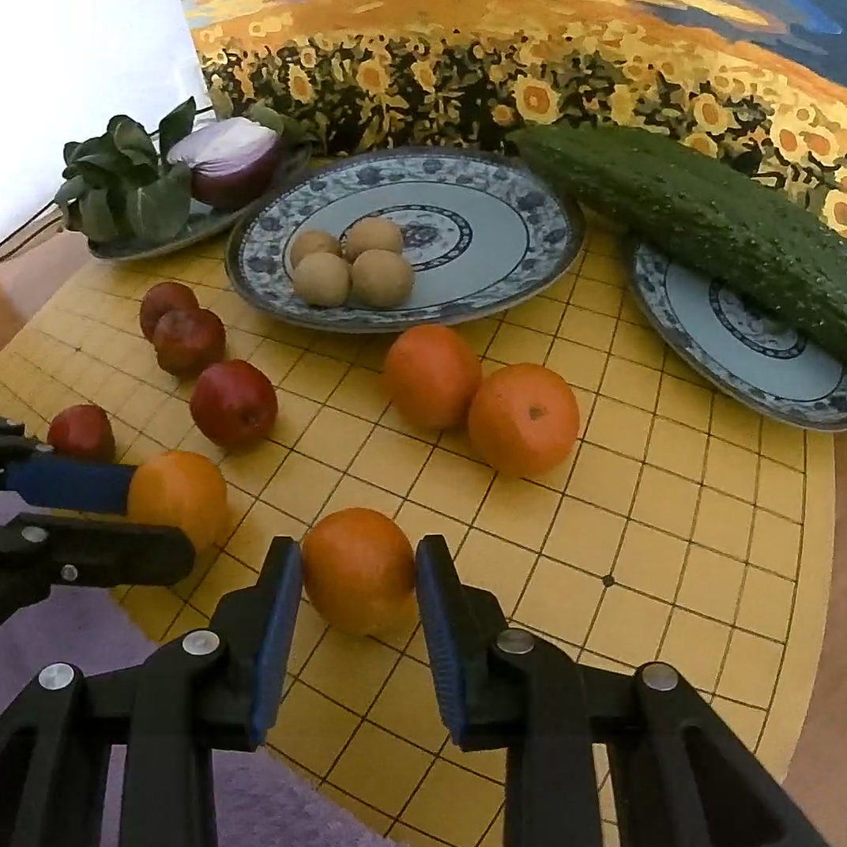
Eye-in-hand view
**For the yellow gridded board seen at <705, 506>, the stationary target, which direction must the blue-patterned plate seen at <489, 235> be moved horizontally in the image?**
Right

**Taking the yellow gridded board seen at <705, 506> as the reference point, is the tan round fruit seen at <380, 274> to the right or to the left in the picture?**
Left

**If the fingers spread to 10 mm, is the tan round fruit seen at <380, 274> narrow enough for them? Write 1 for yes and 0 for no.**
0

